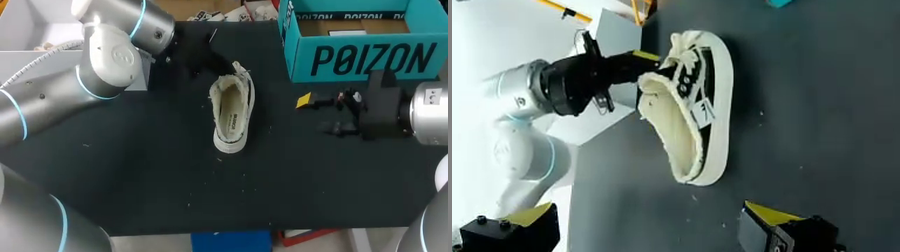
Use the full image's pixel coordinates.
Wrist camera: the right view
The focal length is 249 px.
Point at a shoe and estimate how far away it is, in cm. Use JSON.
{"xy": [691, 118], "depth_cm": 32.0}
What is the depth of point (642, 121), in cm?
55.9
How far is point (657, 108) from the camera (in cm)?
36.9
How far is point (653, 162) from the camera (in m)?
0.48
